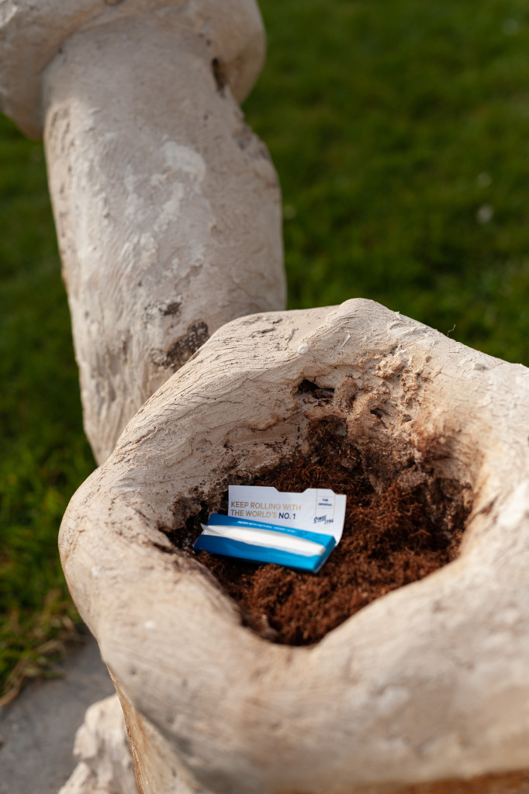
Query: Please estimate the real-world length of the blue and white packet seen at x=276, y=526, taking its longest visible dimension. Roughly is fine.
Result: 8 centimetres.
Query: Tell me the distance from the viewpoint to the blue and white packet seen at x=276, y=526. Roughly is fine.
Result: 57 centimetres.
